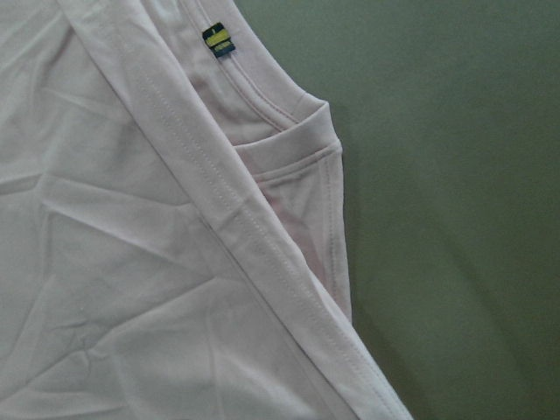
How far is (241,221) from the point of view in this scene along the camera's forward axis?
0.204m

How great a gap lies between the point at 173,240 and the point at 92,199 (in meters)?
0.049

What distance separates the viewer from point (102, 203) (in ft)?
0.697

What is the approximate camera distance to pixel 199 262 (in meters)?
0.207

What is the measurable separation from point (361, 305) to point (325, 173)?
0.222 ft

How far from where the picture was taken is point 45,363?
21.3 centimetres

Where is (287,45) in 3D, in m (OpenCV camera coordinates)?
(0.003, -0.082, 0.205)

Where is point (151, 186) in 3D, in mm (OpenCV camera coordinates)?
(-67, -11, 210)

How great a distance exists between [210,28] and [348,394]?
7.72 inches

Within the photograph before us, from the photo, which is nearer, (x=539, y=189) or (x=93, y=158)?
(x=539, y=189)

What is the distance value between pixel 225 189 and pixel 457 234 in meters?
0.115

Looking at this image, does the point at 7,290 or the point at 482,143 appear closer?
the point at 482,143

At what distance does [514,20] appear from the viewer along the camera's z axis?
19.2cm

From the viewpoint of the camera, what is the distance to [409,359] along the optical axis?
19.7 centimetres

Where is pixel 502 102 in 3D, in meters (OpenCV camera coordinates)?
(0.106, -0.051, 0.193)

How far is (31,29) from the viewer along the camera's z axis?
0.713ft

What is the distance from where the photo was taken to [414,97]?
0.648 ft

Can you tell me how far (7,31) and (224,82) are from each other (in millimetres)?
125

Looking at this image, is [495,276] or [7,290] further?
[7,290]

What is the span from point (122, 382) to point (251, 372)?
6.8 cm

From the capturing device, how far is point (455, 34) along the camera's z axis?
0.642 ft
